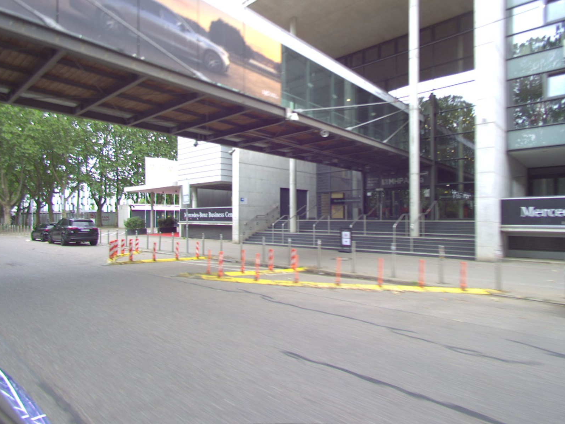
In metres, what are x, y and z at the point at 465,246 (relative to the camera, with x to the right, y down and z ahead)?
(7.60, 1.37, 14.51)

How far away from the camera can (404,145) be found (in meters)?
20.1

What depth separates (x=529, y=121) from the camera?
1420cm

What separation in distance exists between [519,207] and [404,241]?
4781 mm

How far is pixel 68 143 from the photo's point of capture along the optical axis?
5135 centimetres

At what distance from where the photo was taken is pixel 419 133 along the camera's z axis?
54.5 ft

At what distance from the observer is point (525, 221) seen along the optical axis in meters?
13.0

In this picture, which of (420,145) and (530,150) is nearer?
(530,150)

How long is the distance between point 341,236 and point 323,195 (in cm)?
1147

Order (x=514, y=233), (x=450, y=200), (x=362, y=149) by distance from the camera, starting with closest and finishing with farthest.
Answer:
(x=514, y=233)
(x=362, y=149)
(x=450, y=200)

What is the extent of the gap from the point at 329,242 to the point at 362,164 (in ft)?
19.0

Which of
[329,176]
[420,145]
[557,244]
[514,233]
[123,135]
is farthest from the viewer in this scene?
[123,135]

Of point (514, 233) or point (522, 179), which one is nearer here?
point (514, 233)

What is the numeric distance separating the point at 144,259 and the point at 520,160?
17765mm

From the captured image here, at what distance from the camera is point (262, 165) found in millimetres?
24102

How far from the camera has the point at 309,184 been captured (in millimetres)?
27980

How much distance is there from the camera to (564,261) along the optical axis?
12640mm

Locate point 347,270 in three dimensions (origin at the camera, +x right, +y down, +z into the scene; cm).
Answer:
(220, 193, 1190)

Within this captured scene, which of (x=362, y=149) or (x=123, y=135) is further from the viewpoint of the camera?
(x=123, y=135)

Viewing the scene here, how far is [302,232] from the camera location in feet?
71.7

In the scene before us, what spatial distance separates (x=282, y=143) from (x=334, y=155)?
399cm

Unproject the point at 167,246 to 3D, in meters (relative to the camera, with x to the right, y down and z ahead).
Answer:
(-7.30, 2.15, 22.65)

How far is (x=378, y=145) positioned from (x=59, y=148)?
44.2 m
